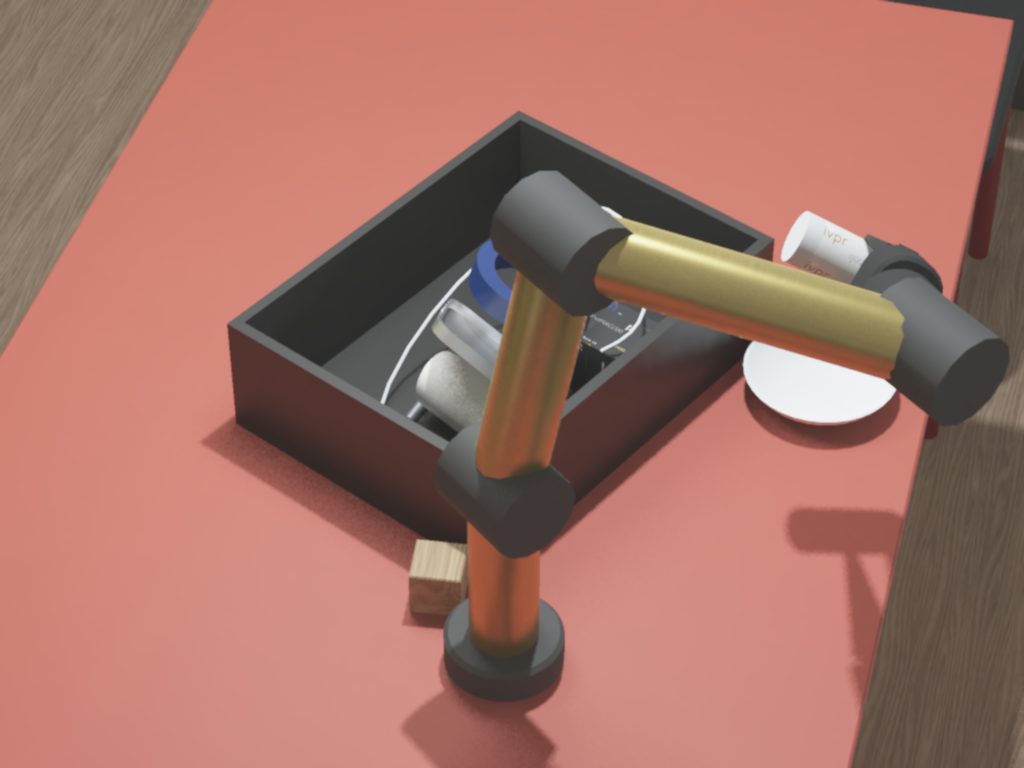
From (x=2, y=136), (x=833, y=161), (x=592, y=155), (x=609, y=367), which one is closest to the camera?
(x=609, y=367)

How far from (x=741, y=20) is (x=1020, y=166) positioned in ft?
3.81

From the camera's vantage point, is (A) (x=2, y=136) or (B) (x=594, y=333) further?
(A) (x=2, y=136)

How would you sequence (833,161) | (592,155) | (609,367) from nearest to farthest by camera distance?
(609,367)
(592,155)
(833,161)

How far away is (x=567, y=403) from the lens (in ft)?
7.58

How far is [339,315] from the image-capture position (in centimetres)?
250.3

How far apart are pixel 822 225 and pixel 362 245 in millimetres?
464

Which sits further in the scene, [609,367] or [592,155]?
[592,155]

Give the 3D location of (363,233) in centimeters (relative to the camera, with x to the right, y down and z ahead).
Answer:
(-13.4, -13.6, 247.6)

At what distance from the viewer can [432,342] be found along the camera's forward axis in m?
2.54

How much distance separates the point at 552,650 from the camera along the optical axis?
2220 mm

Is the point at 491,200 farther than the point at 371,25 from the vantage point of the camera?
No

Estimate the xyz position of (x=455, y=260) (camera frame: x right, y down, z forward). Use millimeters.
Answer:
(-54, -118, 2622)

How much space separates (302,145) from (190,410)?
39.9 cm

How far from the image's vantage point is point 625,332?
244.4cm

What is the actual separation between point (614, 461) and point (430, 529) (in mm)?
183

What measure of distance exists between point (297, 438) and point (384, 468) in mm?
107

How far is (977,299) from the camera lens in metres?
3.76

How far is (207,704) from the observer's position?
2.22 metres

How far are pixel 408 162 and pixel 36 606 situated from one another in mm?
673

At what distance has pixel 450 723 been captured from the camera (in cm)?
220.9

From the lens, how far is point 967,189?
2.72 metres

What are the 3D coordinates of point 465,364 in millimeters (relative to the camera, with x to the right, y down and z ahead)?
(-41, -17, 2421)
